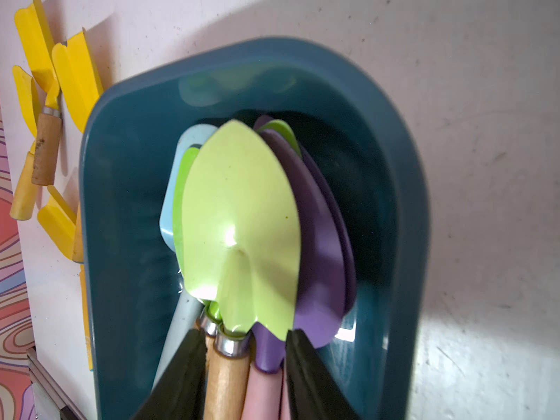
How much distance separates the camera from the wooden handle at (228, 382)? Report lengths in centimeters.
11.4 cm
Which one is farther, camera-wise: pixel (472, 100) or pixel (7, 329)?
Pixel (7, 329)
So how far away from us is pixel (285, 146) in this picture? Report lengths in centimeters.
10.3 cm
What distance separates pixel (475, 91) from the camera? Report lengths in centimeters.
10.1 cm
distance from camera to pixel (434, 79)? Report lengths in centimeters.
10.5 cm
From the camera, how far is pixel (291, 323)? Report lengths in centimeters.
10.5 cm
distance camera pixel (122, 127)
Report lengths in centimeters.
11.8 cm
